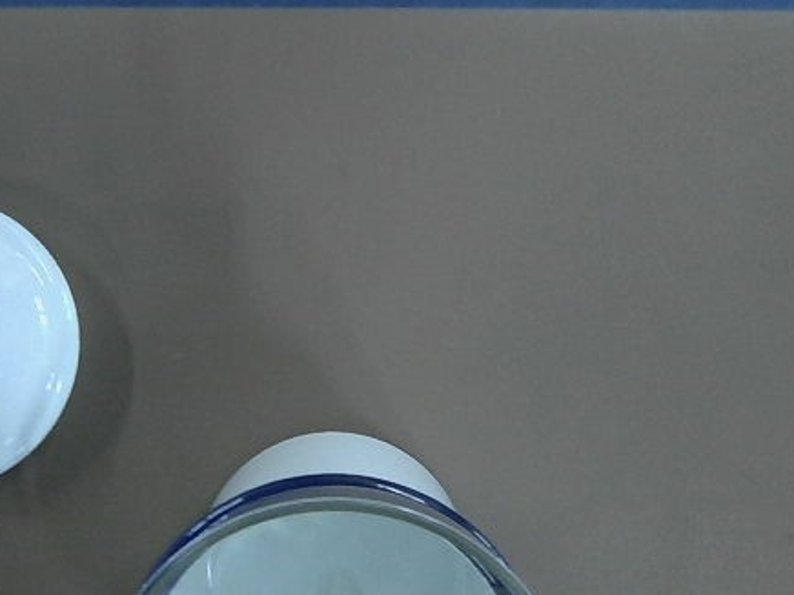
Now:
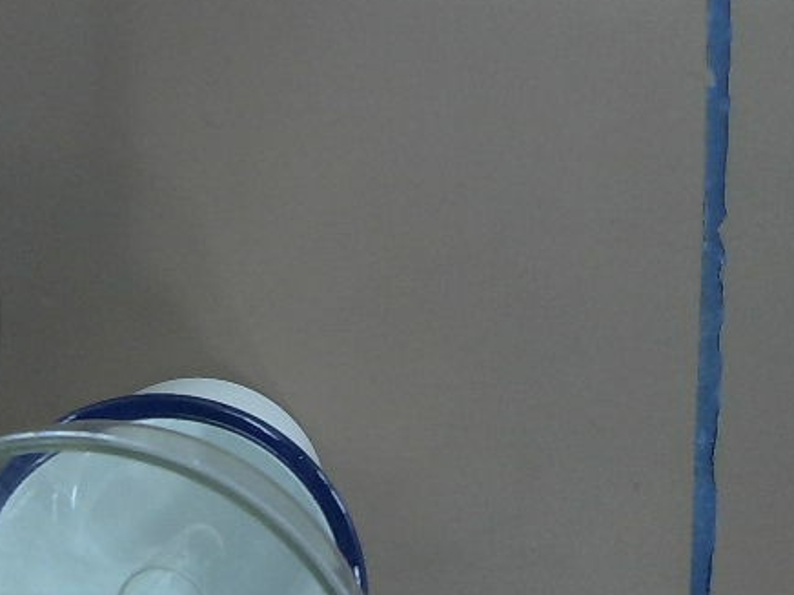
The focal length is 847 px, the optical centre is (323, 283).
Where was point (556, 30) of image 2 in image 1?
[701, 68]
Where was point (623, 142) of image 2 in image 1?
[773, 183]
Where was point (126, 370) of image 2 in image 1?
[262, 424]
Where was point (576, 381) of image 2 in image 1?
[727, 432]
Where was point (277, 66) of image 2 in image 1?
[412, 112]
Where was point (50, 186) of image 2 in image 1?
[183, 239]
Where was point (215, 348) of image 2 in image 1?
[352, 401]
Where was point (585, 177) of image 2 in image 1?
[734, 220]
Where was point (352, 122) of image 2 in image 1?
[490, 168]
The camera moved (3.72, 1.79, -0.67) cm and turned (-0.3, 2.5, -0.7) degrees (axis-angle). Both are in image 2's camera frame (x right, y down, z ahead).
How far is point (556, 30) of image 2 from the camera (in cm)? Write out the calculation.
Same point in image 1: (701, 68)
Lens distortion: small
With the camera's turn undone = (701, 68) rotated by (0.3, -2.5, 0.7) degrees = (661, 72)
Shift in x = 661 - 556 = 105 px
Pixels from centre = 661 - 323 = 338 px
Depth = (focal length * move right - pixels from centre * move ahead) / shift = (847 * 3.72 - 338 * (-0.67)) / 105 = (3150.84 - (-226.46)) / 105 = 3377.3 / 105 = 32.2 cm
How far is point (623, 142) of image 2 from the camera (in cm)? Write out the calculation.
Same point in image 1: (773, 183)
Lens distortion: small
With the camera's turn undone = (773, 183) rotated by (0.3, -2.5, 0.7) degrees = (728, 186)
Shift in x = 728 - 623 = 105 px
Pixels from centre = 728 - 323 = 405 px
Depth = (focal length * move right - pixels from centre * move ahead) / shift = (847 * 3.72 - 405 * (-0.67)) / 105 = (3150.84 - (-271.35)) / 105 = 3422.19 / 105 = 32.6 cm
